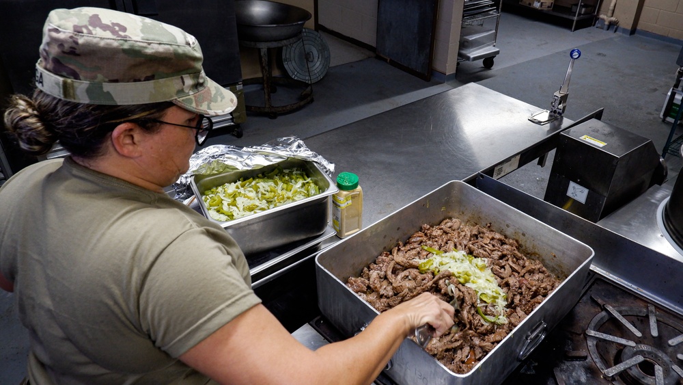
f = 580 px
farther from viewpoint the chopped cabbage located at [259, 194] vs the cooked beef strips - the chopped cabbage
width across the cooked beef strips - 0.4 m
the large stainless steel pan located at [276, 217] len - 0.3 m
